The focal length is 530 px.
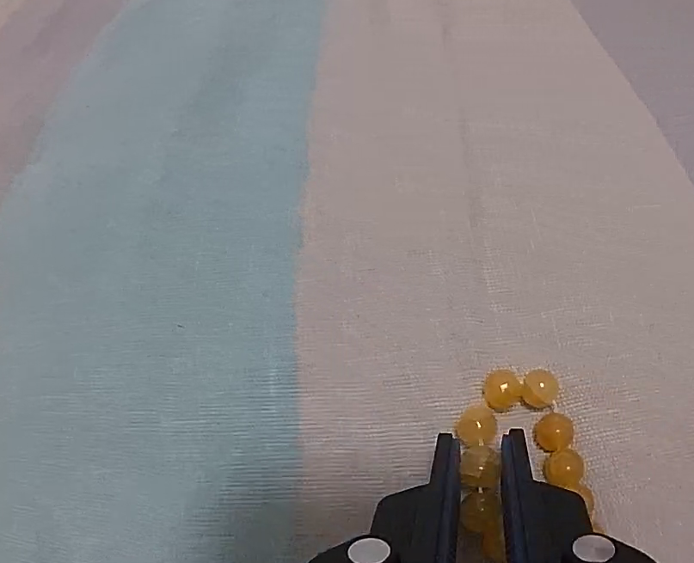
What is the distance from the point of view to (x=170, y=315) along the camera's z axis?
0.14 m

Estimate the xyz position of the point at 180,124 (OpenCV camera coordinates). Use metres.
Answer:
(-0.069, -0.062, 0.199)

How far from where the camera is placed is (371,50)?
220 millimetres

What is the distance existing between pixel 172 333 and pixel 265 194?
5.5 cm

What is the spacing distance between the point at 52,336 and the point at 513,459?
0.14 metres

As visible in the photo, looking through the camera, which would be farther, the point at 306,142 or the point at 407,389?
the point at 306,142

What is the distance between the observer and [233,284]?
15.0 centimetres

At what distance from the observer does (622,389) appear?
0.391 ft

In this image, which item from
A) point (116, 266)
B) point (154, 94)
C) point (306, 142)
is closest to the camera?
point (116, 266)

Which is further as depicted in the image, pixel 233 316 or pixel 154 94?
pixel 154 94

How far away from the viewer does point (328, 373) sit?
13.1 centimetres

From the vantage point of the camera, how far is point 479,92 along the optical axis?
197mm

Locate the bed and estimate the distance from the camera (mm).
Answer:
[223, 191], 173 mm

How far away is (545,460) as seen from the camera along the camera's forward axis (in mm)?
109

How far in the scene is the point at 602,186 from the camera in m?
0.16

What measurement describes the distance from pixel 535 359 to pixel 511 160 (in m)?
0.08

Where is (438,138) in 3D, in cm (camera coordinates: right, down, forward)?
(3.0, -5.1, 18.1)

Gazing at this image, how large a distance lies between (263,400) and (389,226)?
6.4 centimetres

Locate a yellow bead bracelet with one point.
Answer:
(546, 426)
